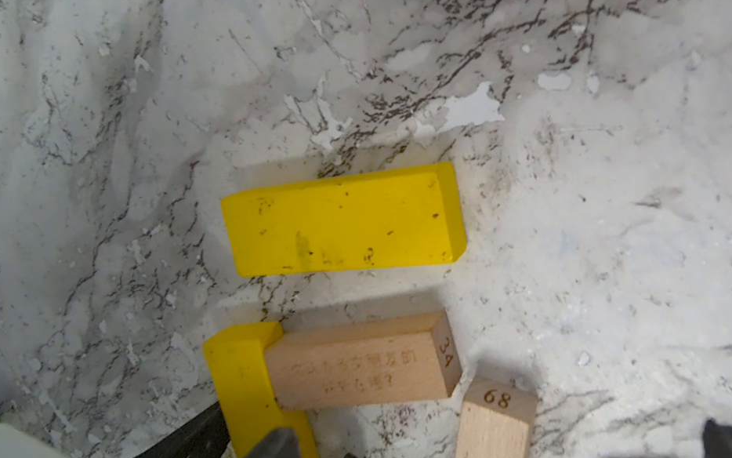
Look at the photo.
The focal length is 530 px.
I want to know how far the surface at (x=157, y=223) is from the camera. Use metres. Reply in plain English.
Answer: From the lens, the surface at (x=157, y=223) is about 0.260 metres away.
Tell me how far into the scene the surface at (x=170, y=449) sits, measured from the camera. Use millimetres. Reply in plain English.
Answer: In this image, the depth of the surface at (x=170, y=449) is roughly 227 millimetres.
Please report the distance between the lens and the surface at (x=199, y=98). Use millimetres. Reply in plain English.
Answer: Looking through the camera, the surface at (x=199, y=98) is about 227 millimetres away.
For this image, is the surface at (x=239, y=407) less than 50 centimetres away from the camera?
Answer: yes
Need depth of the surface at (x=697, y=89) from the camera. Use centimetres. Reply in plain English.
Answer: The surface at (x=697, y=89) is at a depth of 13.2 centimetres.
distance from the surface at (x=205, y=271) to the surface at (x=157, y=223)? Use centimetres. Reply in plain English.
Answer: Going straight from the surface at (x=205, y=271) to the surface at (x=157, y=223) covers 3.0 centimetres.
